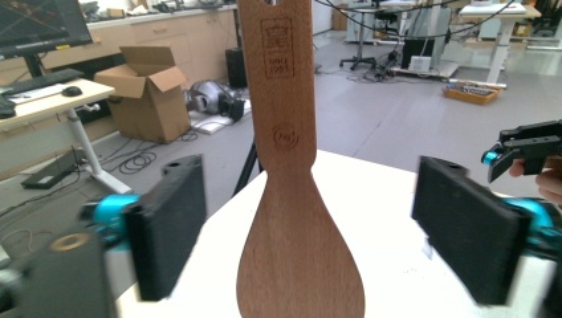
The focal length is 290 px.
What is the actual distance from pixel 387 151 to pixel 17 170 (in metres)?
2.513

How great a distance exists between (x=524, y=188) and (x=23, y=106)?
7.356 ft

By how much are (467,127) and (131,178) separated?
245.7cm

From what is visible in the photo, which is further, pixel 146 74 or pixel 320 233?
pixel 146 74

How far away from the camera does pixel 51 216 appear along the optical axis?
5.027 ft

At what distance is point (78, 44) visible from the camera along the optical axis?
1496 mm

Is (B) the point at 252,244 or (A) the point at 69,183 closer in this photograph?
(B) the point at 252,244

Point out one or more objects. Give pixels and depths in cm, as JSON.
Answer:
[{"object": "spatula", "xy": [292, 199], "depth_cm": 11.6}]

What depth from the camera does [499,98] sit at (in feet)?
8.855

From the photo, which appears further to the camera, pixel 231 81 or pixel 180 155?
pixel 231 81

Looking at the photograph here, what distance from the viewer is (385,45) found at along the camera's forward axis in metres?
4.789

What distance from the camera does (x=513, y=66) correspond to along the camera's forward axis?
3.599 metres

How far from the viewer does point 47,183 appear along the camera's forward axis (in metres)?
1.755

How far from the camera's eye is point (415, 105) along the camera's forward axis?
8.735ft

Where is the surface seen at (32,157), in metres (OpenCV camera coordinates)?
(-1.312, -0.006, 1.510)

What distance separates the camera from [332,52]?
4.883 m

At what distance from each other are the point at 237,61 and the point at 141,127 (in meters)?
1.338

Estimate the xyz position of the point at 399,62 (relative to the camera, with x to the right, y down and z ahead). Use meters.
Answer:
(1.495, -1.189, 3.561)
